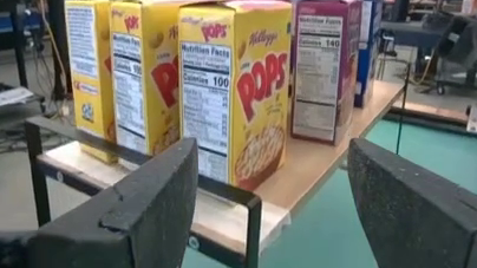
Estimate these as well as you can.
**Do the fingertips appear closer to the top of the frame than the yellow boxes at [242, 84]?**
No.

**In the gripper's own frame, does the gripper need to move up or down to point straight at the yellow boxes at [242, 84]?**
Down.

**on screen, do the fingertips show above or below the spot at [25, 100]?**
Below.

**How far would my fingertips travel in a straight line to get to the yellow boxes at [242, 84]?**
4.7 in.

